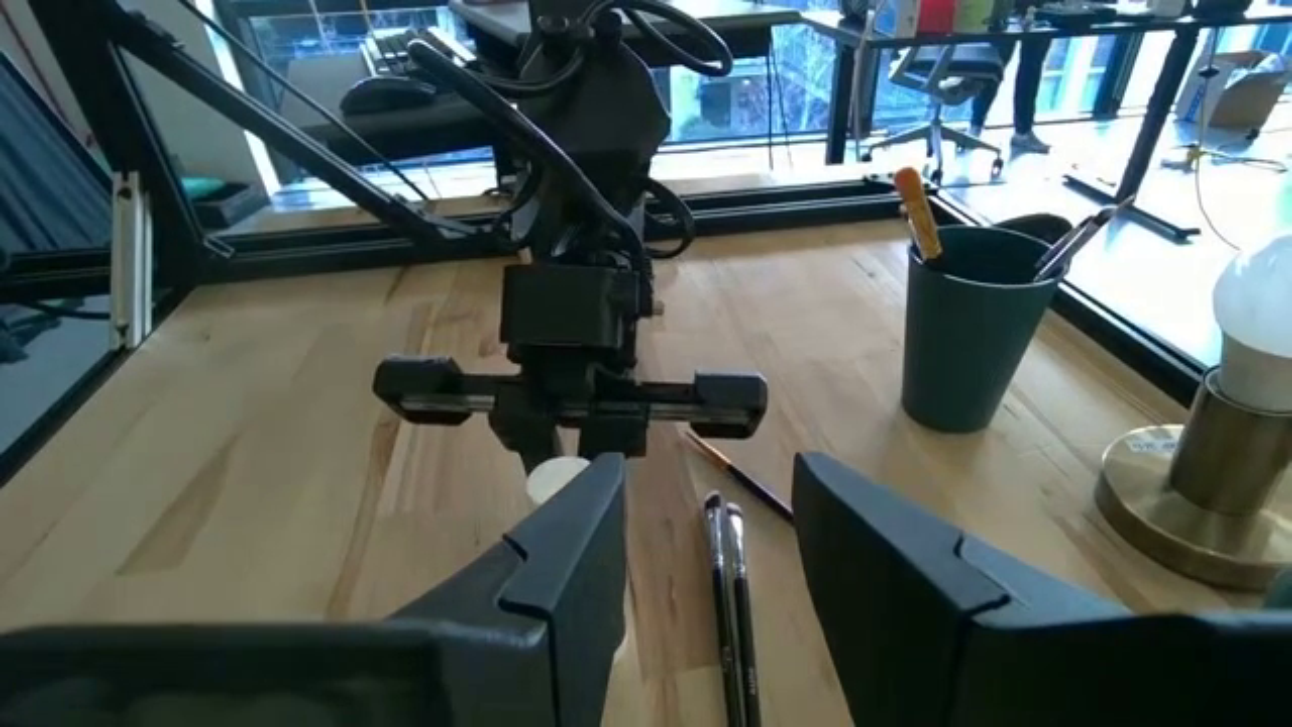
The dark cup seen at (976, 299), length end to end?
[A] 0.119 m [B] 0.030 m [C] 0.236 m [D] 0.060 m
[A] 0.119 m

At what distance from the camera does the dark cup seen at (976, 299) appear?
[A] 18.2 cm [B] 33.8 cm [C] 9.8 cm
[B] 33.8 cm

